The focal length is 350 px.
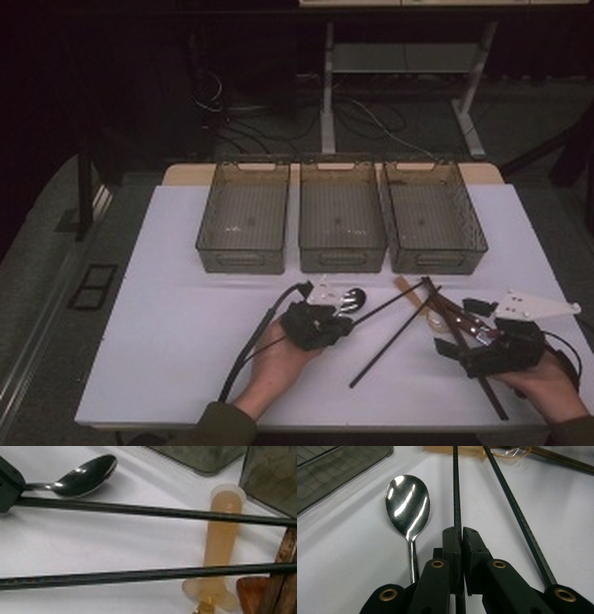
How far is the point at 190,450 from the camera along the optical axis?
248mm

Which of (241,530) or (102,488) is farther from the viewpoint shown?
(102,488)

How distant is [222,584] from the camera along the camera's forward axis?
0.18m

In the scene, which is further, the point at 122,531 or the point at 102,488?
the point at 102,488

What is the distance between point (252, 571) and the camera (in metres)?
0.17

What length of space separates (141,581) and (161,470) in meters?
0.11

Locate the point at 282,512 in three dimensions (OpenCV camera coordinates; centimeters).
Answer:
(7.9, -1.0, 21.9)

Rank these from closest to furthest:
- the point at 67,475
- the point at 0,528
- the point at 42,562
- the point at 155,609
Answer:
the point at 155,609 < the point at 42,562 < the point at 0,528 < the point at 67,475

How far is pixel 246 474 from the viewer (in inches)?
8.81

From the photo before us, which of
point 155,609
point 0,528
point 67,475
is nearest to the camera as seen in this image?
point 155,609

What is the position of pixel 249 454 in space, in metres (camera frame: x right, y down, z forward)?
(0.059, -0.044, 0.215)

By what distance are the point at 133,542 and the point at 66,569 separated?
43mm

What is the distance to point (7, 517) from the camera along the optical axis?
0.23 meters

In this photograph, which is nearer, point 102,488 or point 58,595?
point 58,595

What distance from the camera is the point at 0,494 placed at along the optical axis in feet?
0.67

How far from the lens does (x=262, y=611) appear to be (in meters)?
0.16

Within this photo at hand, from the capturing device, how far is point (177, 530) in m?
0.21

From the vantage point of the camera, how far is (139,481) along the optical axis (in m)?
0.25

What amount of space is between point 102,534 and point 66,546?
2.3 centimetres

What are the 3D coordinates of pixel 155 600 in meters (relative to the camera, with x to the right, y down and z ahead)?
(0.003, 0.036, 0.177)

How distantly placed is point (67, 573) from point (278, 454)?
0.438 feet

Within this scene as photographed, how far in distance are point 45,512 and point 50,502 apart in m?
0.02

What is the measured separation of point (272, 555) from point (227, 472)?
0.08m
